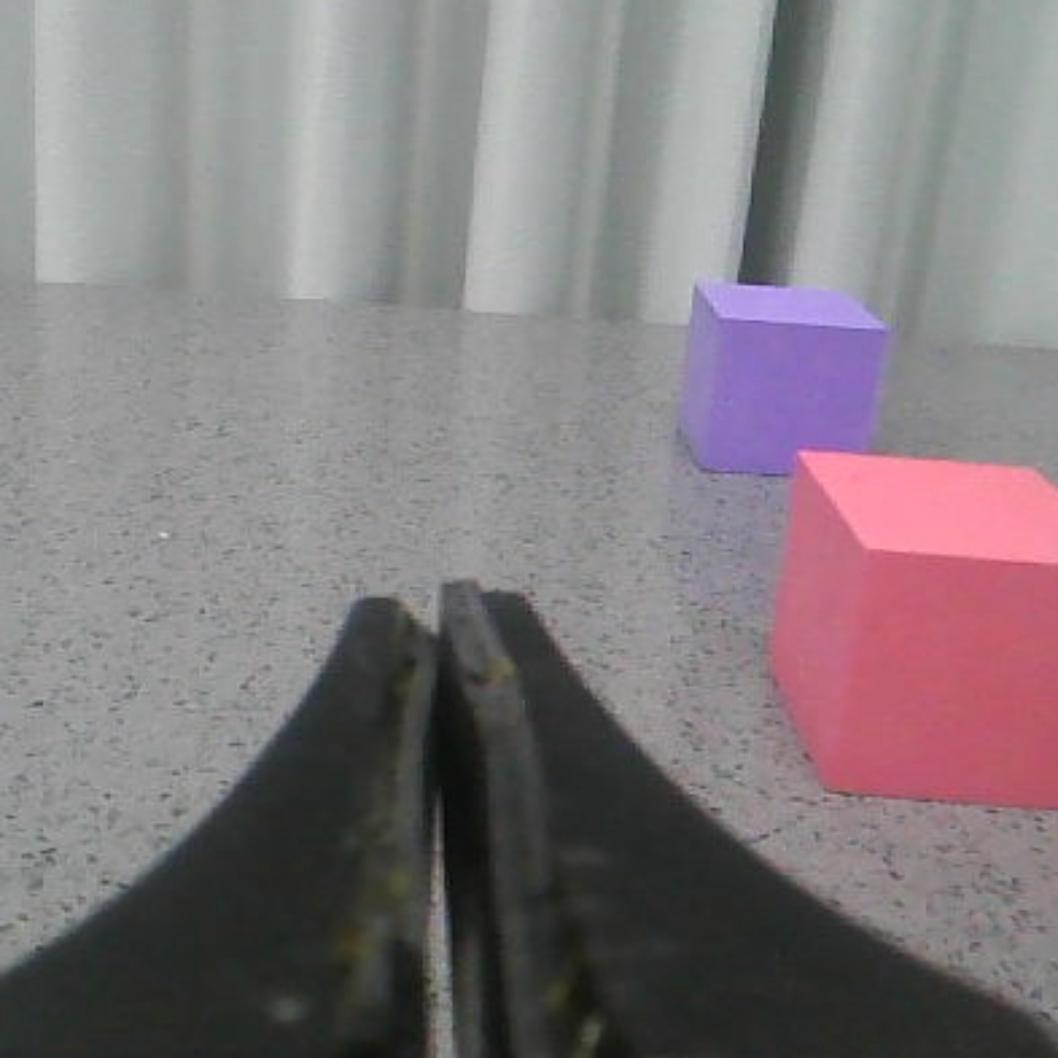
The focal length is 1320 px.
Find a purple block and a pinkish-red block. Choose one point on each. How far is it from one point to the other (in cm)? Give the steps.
Purple block: pixel (787, 362), depth ≈ 47.6 cm
Pinkish-red block: pixel (954, 623), depth ≈ 28.4 cm
Difference across the image ≈ 6.1 cm
Depth difference = 47.6 - 28.4 = 19.2 cm
Distance = sqrt(difference across the image^2 + depth difference^2) = sqrt(6.1^2 + 19.2^2) = 20.1 cm
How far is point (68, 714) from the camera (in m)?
0.307
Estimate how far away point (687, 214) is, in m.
0.709
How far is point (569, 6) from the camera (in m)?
0.679
